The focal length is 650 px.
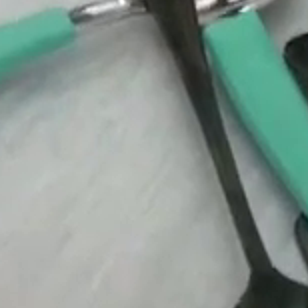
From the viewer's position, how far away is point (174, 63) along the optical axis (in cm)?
21.5

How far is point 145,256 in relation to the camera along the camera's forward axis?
0.620 feet

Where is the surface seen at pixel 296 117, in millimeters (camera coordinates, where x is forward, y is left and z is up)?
(191, -42, 11)

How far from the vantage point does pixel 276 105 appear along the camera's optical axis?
0.19 m

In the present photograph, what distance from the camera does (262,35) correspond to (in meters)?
0.20

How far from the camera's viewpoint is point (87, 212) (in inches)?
7.73

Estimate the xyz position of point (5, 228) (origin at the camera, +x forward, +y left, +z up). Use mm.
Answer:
(197, 40, -21)

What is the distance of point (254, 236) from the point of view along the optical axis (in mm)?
179

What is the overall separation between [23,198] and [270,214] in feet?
0.23

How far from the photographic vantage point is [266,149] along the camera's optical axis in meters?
0.19

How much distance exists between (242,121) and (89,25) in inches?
2.17

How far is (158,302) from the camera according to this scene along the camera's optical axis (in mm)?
183

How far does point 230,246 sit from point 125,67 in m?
0.07

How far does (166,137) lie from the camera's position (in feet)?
0.67

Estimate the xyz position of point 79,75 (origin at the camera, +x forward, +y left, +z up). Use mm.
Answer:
(215, 21, 24)

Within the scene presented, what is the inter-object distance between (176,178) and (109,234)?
0.03 meters
